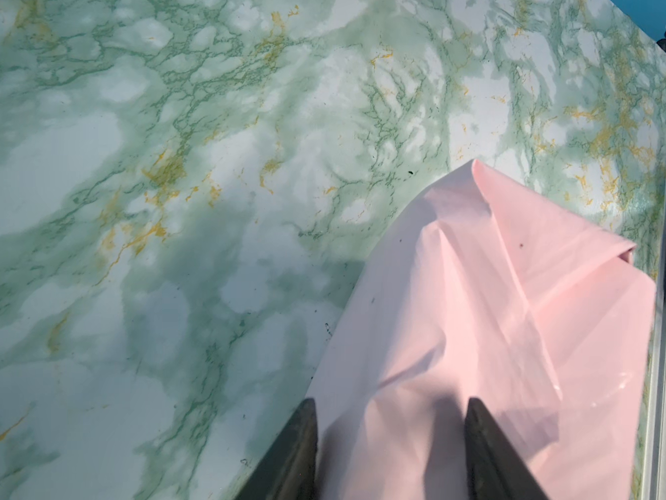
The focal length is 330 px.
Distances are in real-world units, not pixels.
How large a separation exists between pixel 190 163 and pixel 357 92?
5.29 inches

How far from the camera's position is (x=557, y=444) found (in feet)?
0.308

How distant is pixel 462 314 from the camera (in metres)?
0.100

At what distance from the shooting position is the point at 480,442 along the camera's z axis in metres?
0.073

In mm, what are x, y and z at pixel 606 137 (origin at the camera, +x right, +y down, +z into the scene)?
(307, -118, 326)

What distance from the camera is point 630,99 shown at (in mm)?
353

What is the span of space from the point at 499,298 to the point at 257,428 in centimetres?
15.8

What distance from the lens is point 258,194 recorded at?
229 millimetres

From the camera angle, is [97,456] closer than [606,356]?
No

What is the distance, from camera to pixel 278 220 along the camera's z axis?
22.8cm

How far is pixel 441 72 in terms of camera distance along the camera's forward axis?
28.9 cm

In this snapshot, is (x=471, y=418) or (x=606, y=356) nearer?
(x=471, y=418)

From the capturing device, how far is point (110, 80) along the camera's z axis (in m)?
0.223

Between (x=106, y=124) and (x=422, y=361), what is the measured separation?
22.5 centimetres

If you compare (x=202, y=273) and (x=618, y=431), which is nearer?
(x=618, y=431)

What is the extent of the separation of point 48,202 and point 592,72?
1.685ft

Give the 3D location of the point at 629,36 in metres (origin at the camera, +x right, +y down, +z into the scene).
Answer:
(0.409, -0.275, 0.385)
